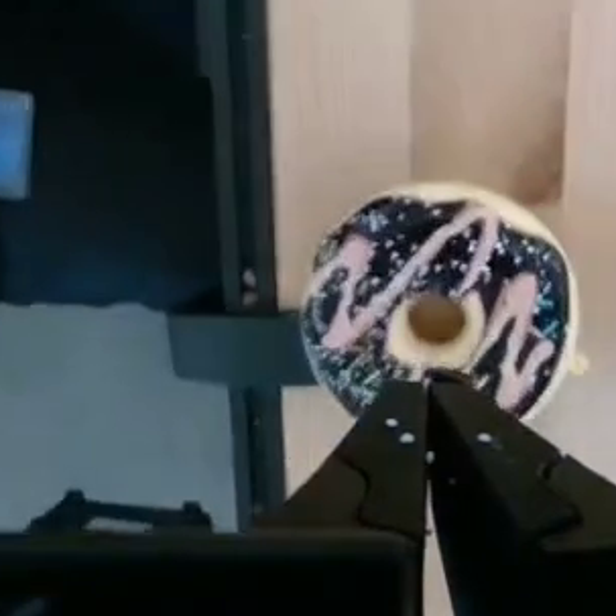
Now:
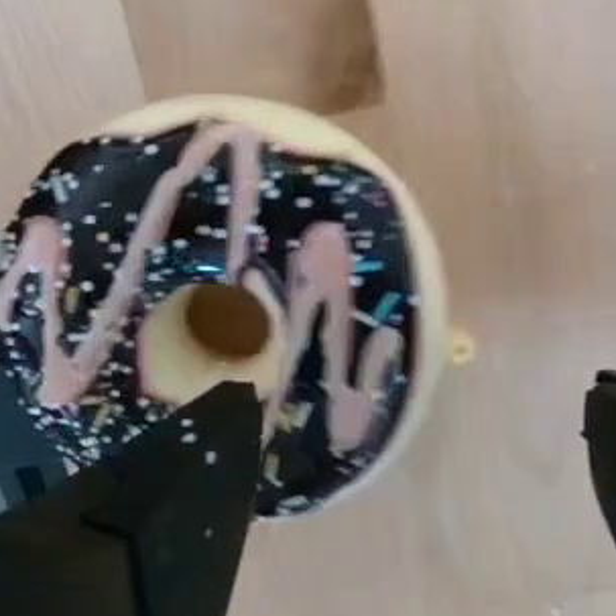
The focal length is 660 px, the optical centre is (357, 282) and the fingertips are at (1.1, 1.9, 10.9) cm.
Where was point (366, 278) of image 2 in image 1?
[542, 309]
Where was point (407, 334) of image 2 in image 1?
[558, 346]
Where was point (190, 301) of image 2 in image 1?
[415, 303]
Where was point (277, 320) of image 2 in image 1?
[478, 323]
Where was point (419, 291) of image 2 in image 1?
[568, 322]
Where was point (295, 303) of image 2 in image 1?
[496, 316]
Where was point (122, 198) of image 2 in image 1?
[412, 235]
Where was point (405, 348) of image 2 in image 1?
[554, 355]
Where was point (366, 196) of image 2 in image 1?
[552, 262]
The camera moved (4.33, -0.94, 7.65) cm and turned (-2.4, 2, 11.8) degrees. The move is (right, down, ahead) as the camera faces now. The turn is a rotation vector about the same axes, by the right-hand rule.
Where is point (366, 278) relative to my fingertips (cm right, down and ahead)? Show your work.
Same point in image 1: (542, 309)
Lens distortion: small
With the camera's turn undone = (542, 309) rotated by (2.4, -2, -11.8) degrees = (516, 246)
Disparity in x = 516 − 366 = 150 px
Pixels from centre = 516 − 357 = 159 px
Depth = (focal length × move right − pixels from centre × move ahead) / disparity = (660 × 4.33 − 159 × 7.65) / 150 = (2857.8 − 1216.35) / 150 = 1641.45 / 150 = 10.9 cm
Right of the camera = (x − centre x) × depth / focal length = (366 − 357) × 10.9 / 660 = 0.1 cm
Down from the camera = (y − centre y) × depth / focal length = (278 − 282) × 10.9 / 660 = -0.1 cm
Offset = (right, down, depth) − fingertips = (0.1, -0.1, 10.9) − (1.1, 1.9, 10.9) = (-1.0, -2.0, 0.0) cm
Is that point where the fingertips would close? maybe
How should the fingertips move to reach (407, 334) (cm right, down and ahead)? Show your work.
Same point in image 1: (558, 346)
Lens distortion: small
With the camera's turn undone = (558, 346) rotated by (2.4, -2, -11.8) degrees = (539, 278)
Disparity in x = 539 − 407 = 132 px
Pixels from centre = 539 − 357 = 182 px
Depth = (focal length × move right − pixels from centre × move ahead) / disparity = (660 × 4.33 − 182 × 7.65) / 132 = (2857.8 − 1392.3) / 132 = 1465.5 / 132 = 11.1 cm
Right of the camera = (x − centre x) × depth / focal length = (407 − 357) × 11.1 / 660 = 0.8 cm
Down from the camera = (y − centre y) × depth / focal length = (334 − 282) × 11.1 / 660 = 0.9 cm
Offset = (right, down, depth) − fingertips = (0.8, 0.9, 11.1) − (1.1, 1.9, 10.9) = (-0.3, -1.0, 0.2) cm
Is that point where the fingertips would close? maybe
